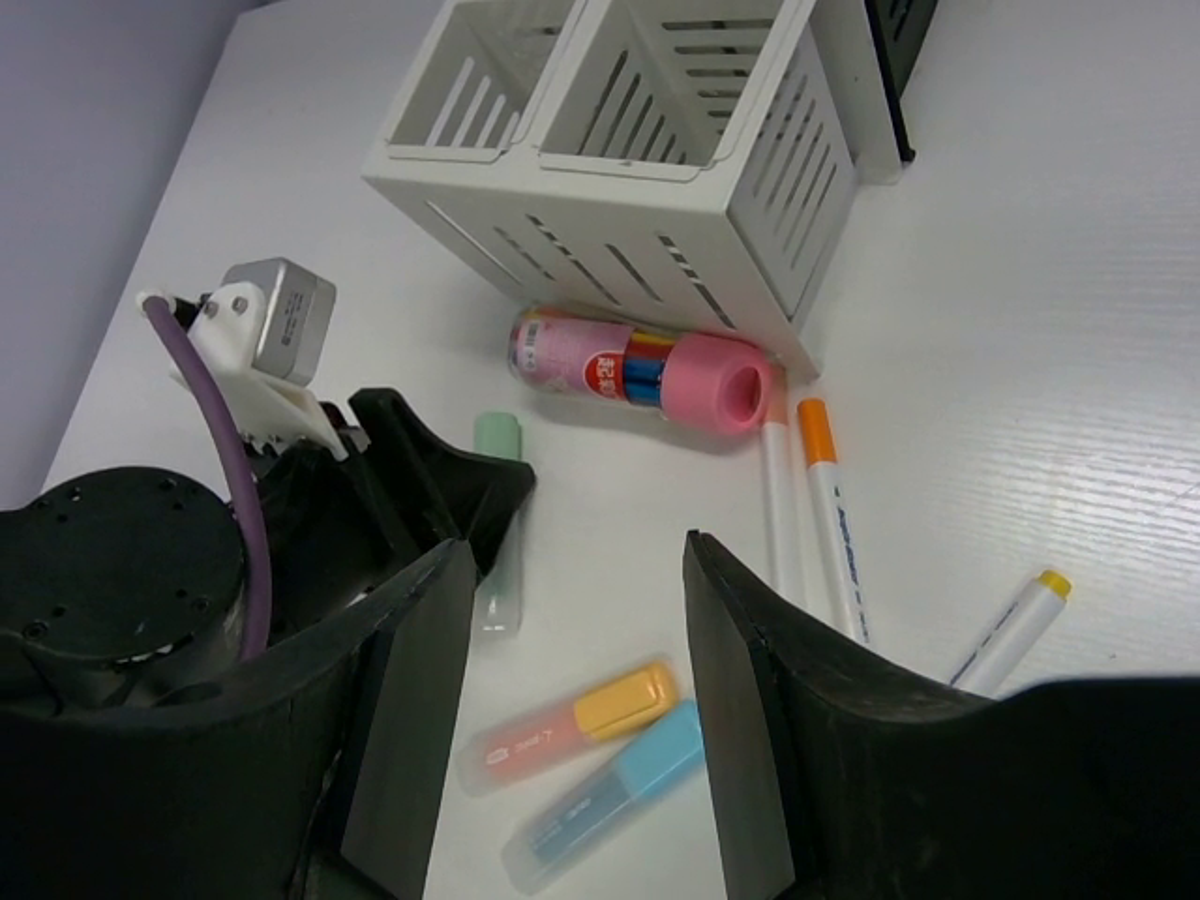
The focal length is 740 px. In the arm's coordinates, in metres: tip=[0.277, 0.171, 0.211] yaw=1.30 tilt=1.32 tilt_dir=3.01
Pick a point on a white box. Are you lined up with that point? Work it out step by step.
White box: at (619, 141)
Spot straight below the gripper: (821, 662)
Gap right in the image ≈ -0.030 m
Gap up in the image ≈ 0.199 m
Image right, in the arm's axes = (cos(yaw), sin(yaw)) = (cos(1.30), sin(1.30)) = (0.267, 0.964)
Image up, in the arm's axes = (-sin(yaw), cos(yaw)) = (-0.964, 0.267)
Move = gap right × image right + gap up × image up = -0.030 × (0.267, 0.964) + 0.199 × (-0.964, 0.267) = (-0.200, 0.024) m
New position = tip + move = (0.277, 0.171) + (-0.200, 0.024) = (0.077, 0.195) m
Length of the move = √((-0.200)² + 0.024²) = 0.201 m
Lined up (within 0.02 m)? 0.201 ≥ 0.02, so no
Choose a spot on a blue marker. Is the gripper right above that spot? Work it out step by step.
Blue marker: at (604, 799)
Spot straight below the gripper: (821, 662)
Gap right in the image ≈ -0.097 m
Gap up in the image ≈ -0.051 m
Image right, in the arm's axes = (cos(yaw), sin(yaw)) = (cos(1.30), sin(1.30)) = (0.267, 0.964)
Image up, in the arm's axes = (-sin(yaw), cos(yaw)) = (-0.964, 0.267)
Move = gap right × image right + gap up × image up = -0.097 × (0.267, 0.964) + (-0.051) × (-0.964, 0.267) = (0.023, -0.107) m
New position = tip + move = (0.277, 0.171) + (0.023, -0.107) = (0.300, 0.064) m
Length of the move = √(0.023² + (-0.107)²) = 0.109 m
Lined up (within 0.02 m)? 0.109 ≥ 0.02, so no
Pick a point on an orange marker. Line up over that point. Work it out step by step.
Orange marker: at (572, 728)
Spot straight below the gripper: (821, 662)
Gap right in the image ≈ -0.113 m
Gap up in the image ≈ -0.021 m
Image right, in the arm's axes = (cos(yaw), sin(yaw)) = (cos(1.30), sin(1.30)) = (0.267, 0.964)
Image up, in the arm's axes = (-sin(yaw), cos(yaw)) = (-0.964, 0.267)
Move = gap right × image right + gap up × image up = -0.113 × (0.267, 0.964) + (-0.021) × (-0.964, 0.267) = (-0.010, -0.115) m
New position = tip + move = (0.277, 0.171) + (-0.010, -0.115) = (0.267, 0.056) m
Length of the move = √((-0.010)² + (-0.115)²) = 0.115 m
Lined up before the move (within 0.02 m)? 0.115 ≥ 0.02, so no
